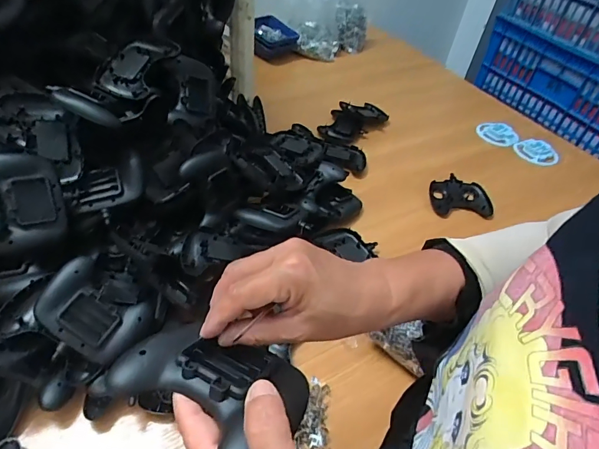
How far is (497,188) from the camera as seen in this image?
94.1cm

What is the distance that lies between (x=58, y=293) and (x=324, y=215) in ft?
1.395

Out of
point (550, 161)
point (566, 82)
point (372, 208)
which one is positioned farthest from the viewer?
point (566, 82)

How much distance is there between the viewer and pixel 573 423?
176 millimetres

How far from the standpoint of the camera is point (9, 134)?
0.520 metres

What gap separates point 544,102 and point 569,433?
1522mm

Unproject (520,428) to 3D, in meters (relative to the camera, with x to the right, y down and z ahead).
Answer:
(0.097, 0.090, 0.185)

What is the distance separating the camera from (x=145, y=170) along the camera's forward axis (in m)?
0.599

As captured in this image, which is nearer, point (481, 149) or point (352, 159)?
point (352, 159)

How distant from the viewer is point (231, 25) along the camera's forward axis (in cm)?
77.5

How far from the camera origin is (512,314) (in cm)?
22.5

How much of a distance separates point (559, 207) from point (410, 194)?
12.91 inches

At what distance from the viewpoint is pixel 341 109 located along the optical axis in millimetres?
1037

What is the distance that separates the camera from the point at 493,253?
350 millimetres

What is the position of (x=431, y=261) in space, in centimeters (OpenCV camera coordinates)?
(10.6, 3.0, 33.8)

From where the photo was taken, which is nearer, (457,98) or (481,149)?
(481,149)

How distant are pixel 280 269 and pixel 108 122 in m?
0.370

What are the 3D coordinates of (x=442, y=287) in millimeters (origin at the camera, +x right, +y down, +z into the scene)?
(108, 48, 317)

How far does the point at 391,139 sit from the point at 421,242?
330 mm

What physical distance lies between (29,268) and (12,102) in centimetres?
21.4

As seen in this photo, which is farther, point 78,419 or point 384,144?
point 384,144

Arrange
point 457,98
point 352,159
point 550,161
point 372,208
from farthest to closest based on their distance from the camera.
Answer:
point 457,98, point 550,161, point 352,159, point 372,208

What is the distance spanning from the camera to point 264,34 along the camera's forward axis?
112.9 cm
